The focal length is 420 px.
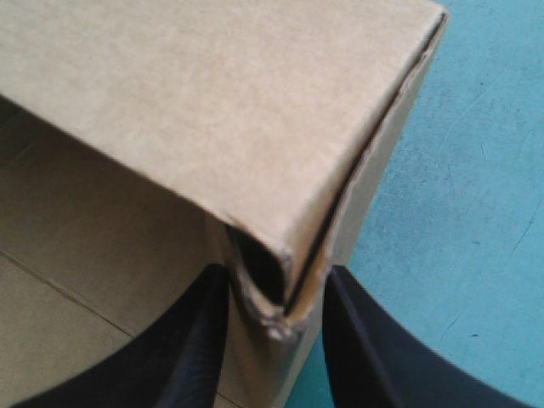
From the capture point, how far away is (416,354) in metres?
0.08

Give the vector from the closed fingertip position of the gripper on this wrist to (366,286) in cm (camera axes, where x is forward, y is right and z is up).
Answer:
(13.8, 5.8, -3.1)

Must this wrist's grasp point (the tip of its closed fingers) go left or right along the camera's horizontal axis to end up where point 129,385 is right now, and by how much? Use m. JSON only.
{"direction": "left", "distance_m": 0.023}

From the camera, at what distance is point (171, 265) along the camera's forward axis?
25.1 cm

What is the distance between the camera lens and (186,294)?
0.323 ft

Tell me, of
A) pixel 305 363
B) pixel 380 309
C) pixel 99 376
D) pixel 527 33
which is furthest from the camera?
pixel 527 33

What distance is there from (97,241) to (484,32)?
0.32 m

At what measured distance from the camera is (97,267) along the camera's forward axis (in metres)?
0.25

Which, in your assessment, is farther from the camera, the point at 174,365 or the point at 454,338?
the point at 454,338

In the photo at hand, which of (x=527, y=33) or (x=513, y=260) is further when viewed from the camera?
(x=527, y=33)

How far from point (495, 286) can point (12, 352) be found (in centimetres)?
28.6

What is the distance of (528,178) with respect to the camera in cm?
27.9

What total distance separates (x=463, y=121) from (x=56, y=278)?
0.932ft

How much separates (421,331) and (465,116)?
6.03 inches

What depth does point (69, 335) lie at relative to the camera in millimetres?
242

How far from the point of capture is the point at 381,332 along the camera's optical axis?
84 millimetres

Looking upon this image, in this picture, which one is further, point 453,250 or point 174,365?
point 453,250

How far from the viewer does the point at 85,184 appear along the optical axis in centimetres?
25.2

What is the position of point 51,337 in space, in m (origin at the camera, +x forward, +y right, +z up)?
(0.242, -0.125, -0.088)

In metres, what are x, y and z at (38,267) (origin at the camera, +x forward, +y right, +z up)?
(0.248, -0.136, -0.049)

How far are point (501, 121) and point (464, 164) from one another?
0.143 ft

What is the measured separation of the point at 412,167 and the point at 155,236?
17.6 cm

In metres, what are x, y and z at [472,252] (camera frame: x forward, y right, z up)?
(0.264, 0.125, -0.042)

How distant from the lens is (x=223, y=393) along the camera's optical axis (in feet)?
0.74

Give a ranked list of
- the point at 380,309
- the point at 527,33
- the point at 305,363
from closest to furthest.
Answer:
the point at 380,309
the point at 305,363
the point at 527,33

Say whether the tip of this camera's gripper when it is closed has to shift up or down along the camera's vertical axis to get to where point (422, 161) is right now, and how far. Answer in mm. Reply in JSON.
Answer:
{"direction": "up", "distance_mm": 48}

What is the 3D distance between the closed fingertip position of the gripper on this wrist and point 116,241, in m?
0.16
